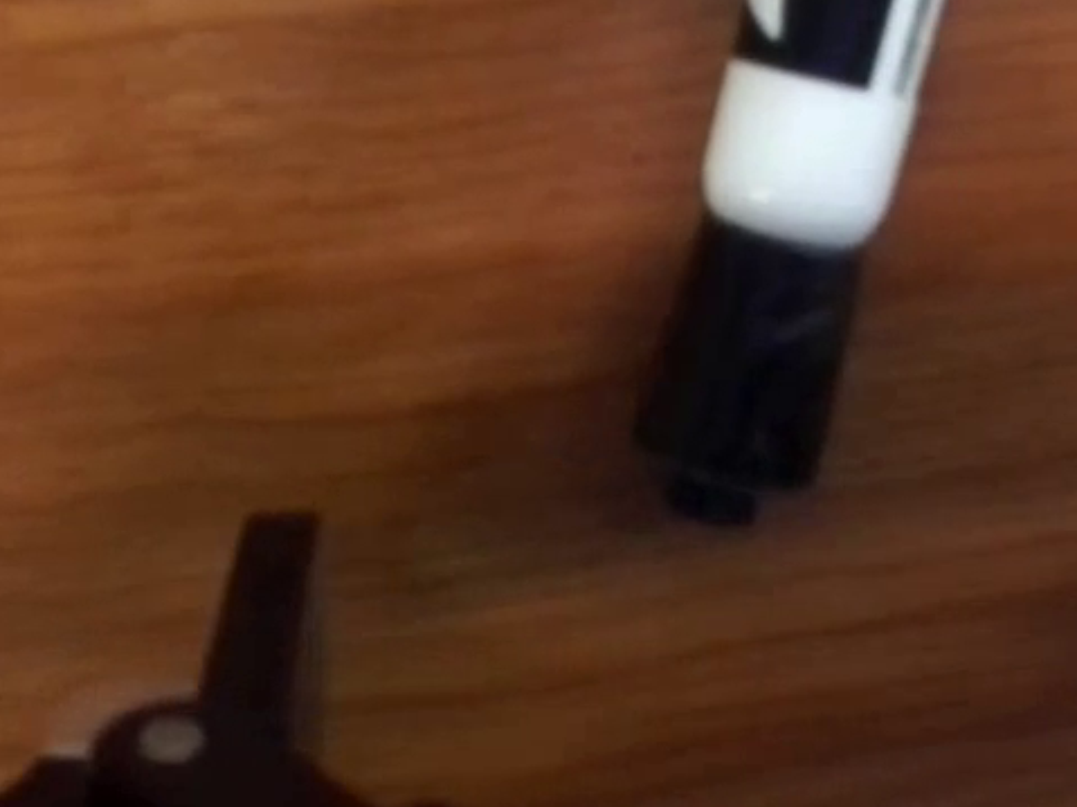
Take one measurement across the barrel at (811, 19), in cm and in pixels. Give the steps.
True span: about 1.7 cm
Opposite edges: (740, 0), (929, 52)
Apparent span = sqrt((929 - 740)^2 + (52 - 0)^2) = 196 px
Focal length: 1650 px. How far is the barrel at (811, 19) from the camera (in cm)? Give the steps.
Depth = focal length * true span / apparent span = 1650 * 1.7 / 196 = 14.3 cm
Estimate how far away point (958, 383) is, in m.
0.163
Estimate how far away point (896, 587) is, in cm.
16.9
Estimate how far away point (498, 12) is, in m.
0.158
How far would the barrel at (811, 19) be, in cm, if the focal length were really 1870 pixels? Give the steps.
Depth = focal length * true span / apparent span = 1870 * 1.7 / 196 = 16.2 cm
